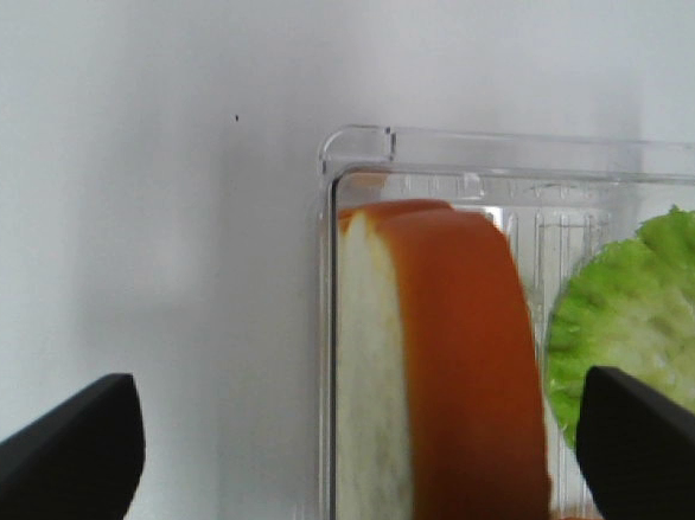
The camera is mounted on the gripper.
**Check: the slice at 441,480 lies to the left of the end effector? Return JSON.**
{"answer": false}

